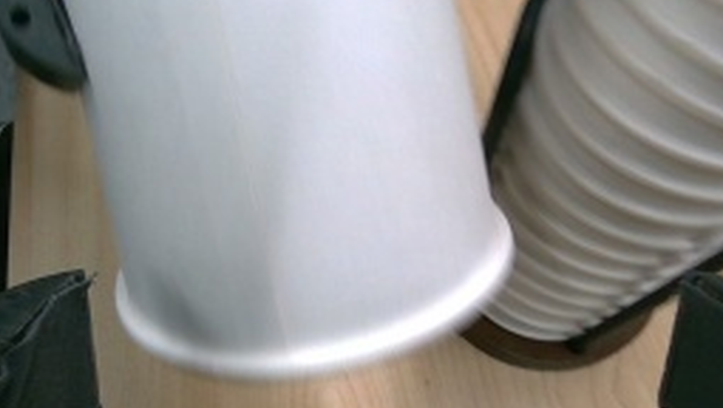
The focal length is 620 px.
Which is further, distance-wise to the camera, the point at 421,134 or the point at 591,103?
the point at 591,103

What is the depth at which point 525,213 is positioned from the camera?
0.666ft

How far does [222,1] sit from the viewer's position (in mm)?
95

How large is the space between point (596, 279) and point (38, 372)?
0.180m

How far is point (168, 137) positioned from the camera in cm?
10.1

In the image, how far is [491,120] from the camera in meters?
0.195

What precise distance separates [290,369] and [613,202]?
0.352 ft

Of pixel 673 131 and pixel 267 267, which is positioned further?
pixel 673 131

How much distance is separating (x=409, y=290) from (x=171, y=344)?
0.046 metres

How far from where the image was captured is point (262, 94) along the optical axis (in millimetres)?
98

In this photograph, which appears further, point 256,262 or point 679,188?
point 679,188

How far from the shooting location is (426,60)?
11.0cm

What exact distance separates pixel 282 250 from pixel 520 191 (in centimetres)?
11.6

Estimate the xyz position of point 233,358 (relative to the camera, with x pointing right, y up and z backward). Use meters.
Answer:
(-0.023, -0.028, -0.108)

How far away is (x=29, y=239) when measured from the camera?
27.0 centimetres

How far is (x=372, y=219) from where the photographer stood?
107 millimetres

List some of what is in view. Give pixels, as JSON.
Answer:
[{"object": "dark ring", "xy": [574, 341]}]

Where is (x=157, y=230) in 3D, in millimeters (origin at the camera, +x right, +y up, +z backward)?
(-36, -5, -107)
